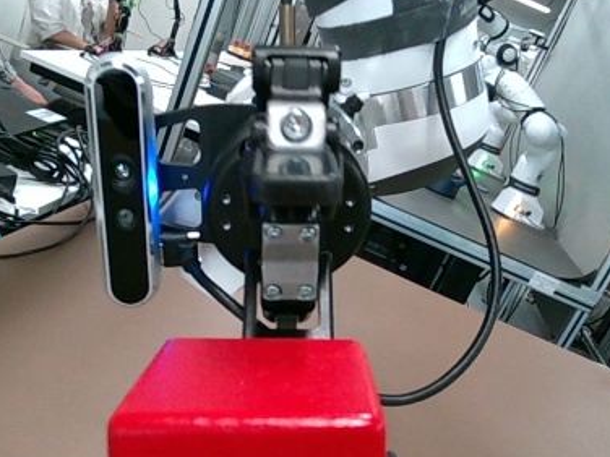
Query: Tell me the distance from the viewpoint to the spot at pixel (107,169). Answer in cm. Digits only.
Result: 23.8
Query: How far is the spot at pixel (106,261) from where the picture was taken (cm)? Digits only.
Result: 25.5
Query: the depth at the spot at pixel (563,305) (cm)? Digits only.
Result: 213.1
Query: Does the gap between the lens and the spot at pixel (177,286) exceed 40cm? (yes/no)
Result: Yes.
